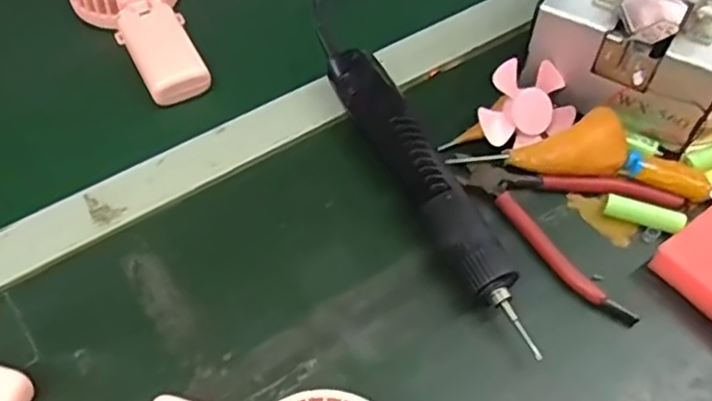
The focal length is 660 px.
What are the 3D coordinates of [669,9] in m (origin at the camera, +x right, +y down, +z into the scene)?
(0.192, -0.116, 0.401)

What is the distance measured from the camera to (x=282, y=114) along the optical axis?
18.40 inches

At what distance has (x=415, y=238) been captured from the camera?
1.334ft

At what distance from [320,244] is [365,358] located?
3.20 inches

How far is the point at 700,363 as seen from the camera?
38.0 cm

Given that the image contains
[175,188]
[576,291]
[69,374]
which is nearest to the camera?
[69,374]

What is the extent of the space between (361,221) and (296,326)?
79 mm

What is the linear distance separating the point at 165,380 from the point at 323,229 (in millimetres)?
131

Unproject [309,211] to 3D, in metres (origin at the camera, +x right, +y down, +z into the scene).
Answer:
(-0.030, 0.007, 0.432)

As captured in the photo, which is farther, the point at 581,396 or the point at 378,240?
the point at 378,240

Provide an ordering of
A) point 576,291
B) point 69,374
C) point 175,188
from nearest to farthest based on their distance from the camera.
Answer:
point 69,374 < point 576,291 < point 175,188

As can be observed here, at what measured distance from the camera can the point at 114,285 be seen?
392 millimetres

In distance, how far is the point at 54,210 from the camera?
0.421 m

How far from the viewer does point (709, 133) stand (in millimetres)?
476

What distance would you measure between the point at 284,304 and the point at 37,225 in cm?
16.5

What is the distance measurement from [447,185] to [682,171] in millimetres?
159

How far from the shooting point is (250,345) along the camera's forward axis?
379 mm

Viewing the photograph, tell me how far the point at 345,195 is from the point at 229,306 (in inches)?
4.08

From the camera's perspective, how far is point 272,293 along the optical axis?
401 millimetres

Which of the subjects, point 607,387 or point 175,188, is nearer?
point 607,387

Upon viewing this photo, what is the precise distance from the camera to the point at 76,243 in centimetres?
40.7

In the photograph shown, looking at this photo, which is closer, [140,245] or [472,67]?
[140,245]

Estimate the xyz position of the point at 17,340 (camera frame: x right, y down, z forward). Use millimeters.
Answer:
(-190, 79, 369)
